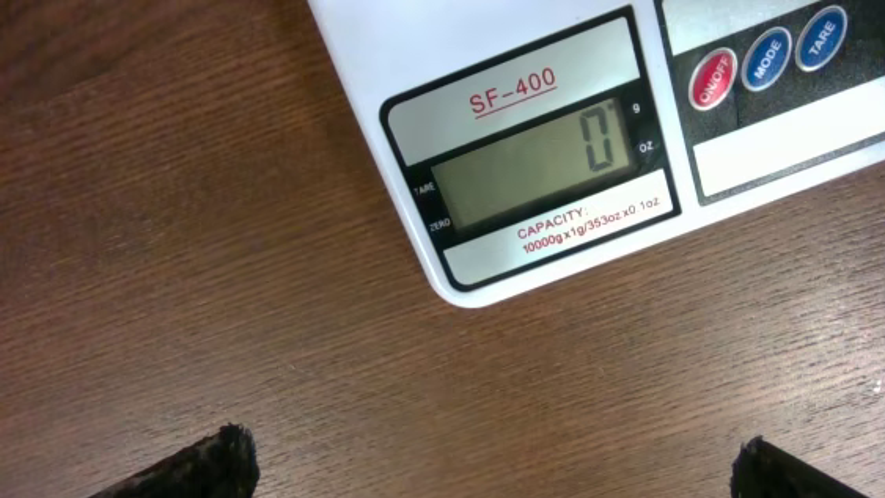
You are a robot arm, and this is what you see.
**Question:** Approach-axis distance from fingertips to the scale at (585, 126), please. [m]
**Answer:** 0.070 meters

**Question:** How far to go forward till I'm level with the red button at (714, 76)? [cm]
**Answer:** 7.3 centimeters

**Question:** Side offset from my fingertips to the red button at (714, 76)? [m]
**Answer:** Right 0.056 meters

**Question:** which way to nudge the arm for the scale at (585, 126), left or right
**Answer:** Right

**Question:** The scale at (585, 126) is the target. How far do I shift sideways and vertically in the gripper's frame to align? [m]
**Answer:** Right 0.022 meters and up 0.050 meters

